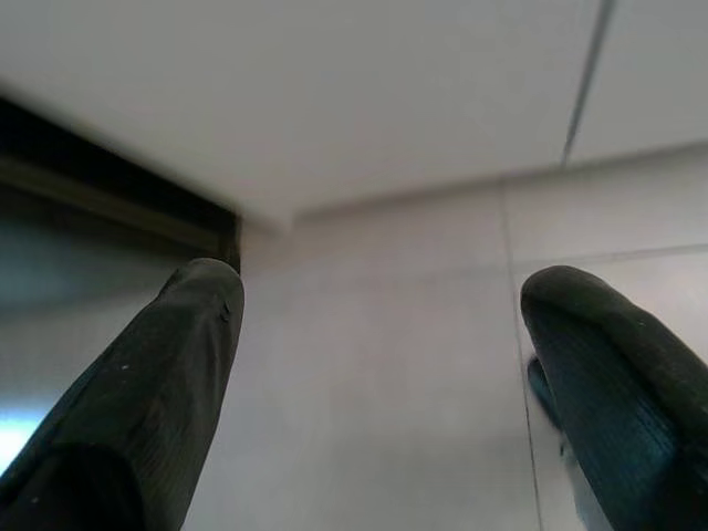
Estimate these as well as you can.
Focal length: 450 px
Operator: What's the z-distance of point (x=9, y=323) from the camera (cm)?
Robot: The depth of point (x=9, y=323) is 92.9 centimetres.
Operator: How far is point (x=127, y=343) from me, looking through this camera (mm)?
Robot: The range from the camera to point (x=127, y=343) is 68 millimetres.
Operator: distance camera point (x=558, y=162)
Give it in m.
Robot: Seen from the camera, point (x=558, y=162) lies at a depth of 0.568 metres.
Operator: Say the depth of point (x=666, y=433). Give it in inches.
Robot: Point (x=666, y=433) lies at roughly 2.3 inches from the camera.
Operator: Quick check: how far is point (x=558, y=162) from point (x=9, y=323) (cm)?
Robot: The estimated distance from point (x=9, y=323) to point (x=558, y=162) is 107.0 centimetres.
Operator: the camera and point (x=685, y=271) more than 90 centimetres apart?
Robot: no
